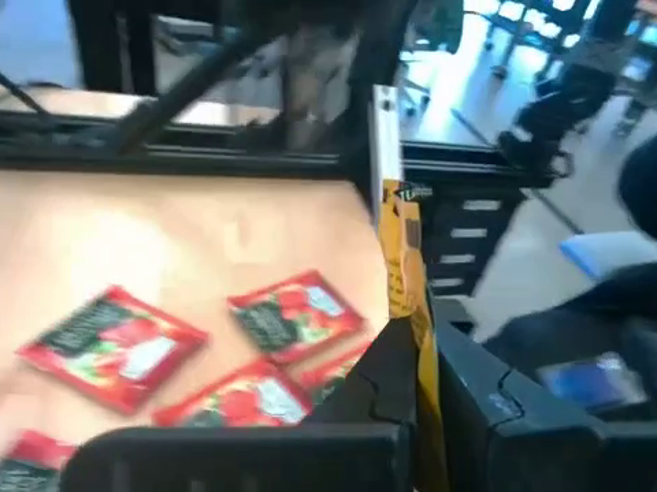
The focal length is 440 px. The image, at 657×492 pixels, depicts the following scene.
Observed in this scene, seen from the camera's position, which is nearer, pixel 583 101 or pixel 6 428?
pixel 6 428

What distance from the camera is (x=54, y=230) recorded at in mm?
350

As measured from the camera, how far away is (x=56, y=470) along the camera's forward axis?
20.4 cm

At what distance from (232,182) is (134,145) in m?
0.090

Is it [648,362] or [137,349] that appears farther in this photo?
[648,362]

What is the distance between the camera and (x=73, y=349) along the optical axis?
262 mm

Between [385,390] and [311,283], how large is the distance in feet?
0.873

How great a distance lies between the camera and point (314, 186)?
45.8 centimetres

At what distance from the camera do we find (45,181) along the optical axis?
39.9cm

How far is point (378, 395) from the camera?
66mm

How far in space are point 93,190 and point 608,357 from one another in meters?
0.592

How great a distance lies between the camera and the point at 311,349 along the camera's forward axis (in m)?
0.284

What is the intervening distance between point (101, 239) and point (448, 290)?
1.396 ft

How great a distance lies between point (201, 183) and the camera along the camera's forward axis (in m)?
0.432

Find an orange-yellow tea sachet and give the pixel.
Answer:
(398,253)

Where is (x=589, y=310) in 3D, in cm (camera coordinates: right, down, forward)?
(37.1, 9.3, 59.5)

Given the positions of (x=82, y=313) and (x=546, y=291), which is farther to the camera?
(x=546, y=291)

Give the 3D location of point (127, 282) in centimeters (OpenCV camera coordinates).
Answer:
(-13.6, 2.5, 31.7)
